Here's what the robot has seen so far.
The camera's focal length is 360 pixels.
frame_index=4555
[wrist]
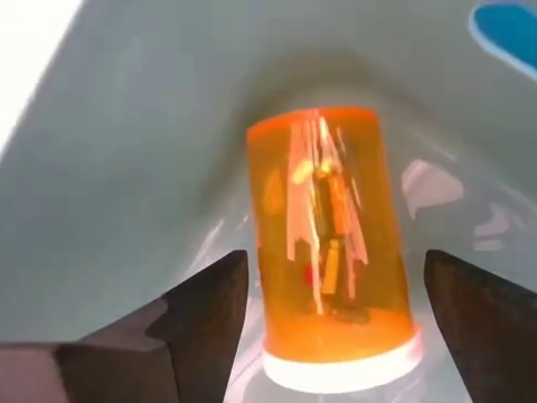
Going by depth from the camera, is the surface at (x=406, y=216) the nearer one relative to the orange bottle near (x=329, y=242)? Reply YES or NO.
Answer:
NO
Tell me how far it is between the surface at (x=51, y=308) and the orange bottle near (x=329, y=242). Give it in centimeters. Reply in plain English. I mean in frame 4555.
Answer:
The estimated distance from the orange bottle near (x=329, y=242) to the surface at (x=51, y=308) is 6.4 cm.
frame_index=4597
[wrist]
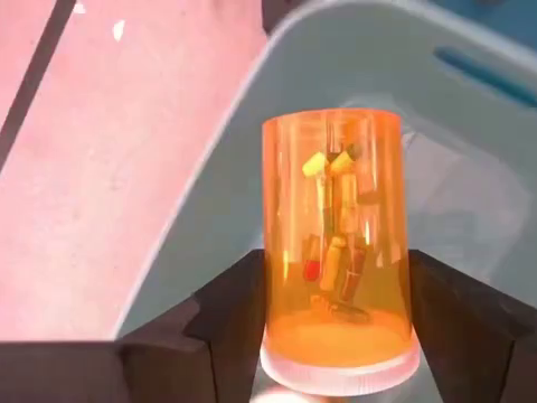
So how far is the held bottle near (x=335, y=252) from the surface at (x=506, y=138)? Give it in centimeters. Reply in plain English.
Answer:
The real-world distance between the held bottle near (x=335, y=252) and the surface at (x=506, y=138) is approximately 11.8 cm.
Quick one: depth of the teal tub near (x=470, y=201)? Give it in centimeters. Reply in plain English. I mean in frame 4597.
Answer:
The estimated depth of the teal tub near (x=470, y=201) from the camera is 17.6 cm.
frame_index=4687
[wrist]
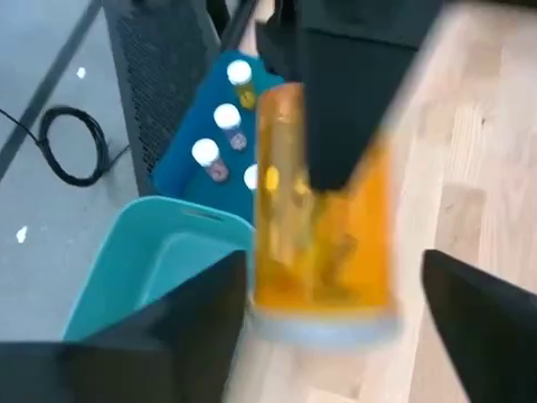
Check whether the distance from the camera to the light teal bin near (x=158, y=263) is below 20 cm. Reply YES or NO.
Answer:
NO
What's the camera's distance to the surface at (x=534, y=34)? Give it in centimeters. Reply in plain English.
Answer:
The surface at (x=534, y=34) appears at a camera distance of 45.0 cm.
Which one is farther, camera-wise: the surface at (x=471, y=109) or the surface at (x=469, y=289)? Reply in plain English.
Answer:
Depth comparison of the surface at (x=471, y=109) and the surface at (x=469, y=289): the farther is the surface at (x=471, y=109).
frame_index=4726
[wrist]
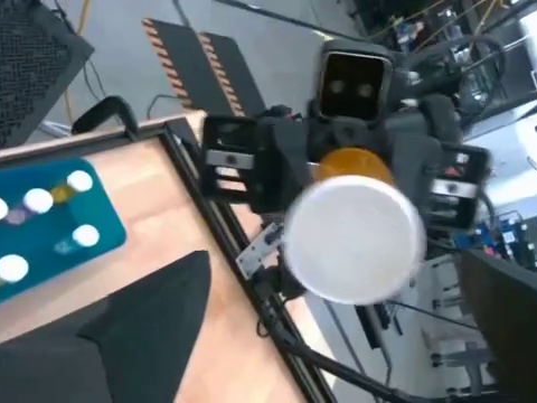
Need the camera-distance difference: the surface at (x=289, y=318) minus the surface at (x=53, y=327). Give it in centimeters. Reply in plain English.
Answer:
Subtracting the depth of the surface at (x=53, y=327) from that of the surface at (x=289, y=318) gives 74.7 cm.
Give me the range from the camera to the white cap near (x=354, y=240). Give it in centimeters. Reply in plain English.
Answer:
The camera sees the white cap near (x=354, y=240) at a depth of 11.3 cm.
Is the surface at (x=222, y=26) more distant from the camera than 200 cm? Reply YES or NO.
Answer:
YES
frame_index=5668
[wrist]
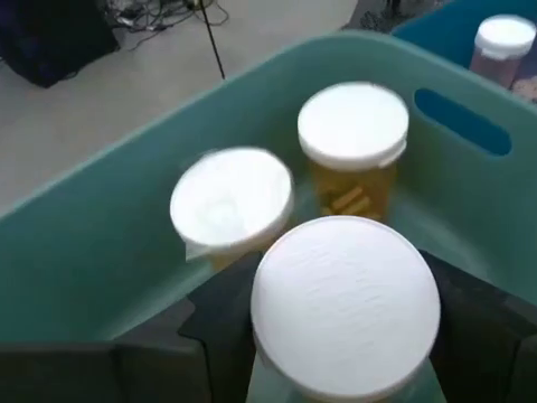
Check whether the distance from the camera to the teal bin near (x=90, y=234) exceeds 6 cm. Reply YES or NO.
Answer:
YES
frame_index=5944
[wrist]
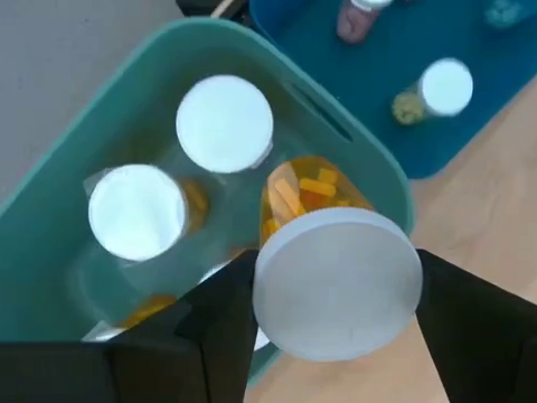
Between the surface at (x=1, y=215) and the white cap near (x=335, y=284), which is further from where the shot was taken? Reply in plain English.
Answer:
Of the two, the white cap near (x=335, y=284) and the surface at (x=1, y=215), the farther is the surface at (x=1, y=215).
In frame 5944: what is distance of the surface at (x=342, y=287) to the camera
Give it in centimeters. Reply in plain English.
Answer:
Measured from the camera, the surface at (x=342, y=287) is 9.0 cm away.
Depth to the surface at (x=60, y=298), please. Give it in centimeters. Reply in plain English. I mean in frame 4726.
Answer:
The depth of the surface at (x=60, y=298) is 47.5 cm.
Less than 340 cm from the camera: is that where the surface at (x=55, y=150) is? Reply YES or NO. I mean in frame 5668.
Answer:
YES
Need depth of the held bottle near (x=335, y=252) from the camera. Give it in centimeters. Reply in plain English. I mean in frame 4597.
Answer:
From the lens, the held bottle near (x=335, y=252) is about 8.5 cm away.
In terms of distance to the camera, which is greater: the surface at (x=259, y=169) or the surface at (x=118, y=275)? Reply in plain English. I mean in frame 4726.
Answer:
Of the surface at (x=259, y=169) and the surface at (x=118, y=275), the one farther from the camera is the surface at (x=118, y=275).
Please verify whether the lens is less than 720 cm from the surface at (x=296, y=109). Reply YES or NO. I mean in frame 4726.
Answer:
YES
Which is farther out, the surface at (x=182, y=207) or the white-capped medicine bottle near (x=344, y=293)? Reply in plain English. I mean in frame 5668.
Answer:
Out of the surface at (x=182, y=207) and the white-capped medicine bottle near (x=344, y=293), the one further from the camera is the surface at (x=182, y=207).
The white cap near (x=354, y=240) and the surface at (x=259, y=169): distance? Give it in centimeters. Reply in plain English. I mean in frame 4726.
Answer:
The direct distance between the white cap near (x=354, y=240) and the surface at (x=259, y=169) works out to 12.0 cm.
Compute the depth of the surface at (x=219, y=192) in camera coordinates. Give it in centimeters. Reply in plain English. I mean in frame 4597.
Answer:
Relative to the camera, the surface at (x=219, y=192) sits at a depth of 14.9 cm.
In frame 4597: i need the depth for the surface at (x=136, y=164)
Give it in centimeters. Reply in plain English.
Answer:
Measured from the camera, the surface at (x=136, y=164) is 122.2 cm away.
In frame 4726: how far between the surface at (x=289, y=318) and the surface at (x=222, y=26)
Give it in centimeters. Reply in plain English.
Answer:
Between the surface at (x=289, y=318) and the surface at (x=222, y=26), the distance is 262.5 cm.
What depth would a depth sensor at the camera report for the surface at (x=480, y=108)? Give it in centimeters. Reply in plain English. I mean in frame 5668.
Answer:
Measured from the camera, the surface at (x=480, y=108) is 13.1 cm away.
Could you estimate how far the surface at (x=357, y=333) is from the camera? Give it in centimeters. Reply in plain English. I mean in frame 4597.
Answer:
Seen from the camera, the surface at (x=357, y=333) lies at a depth of 8.3 cm.
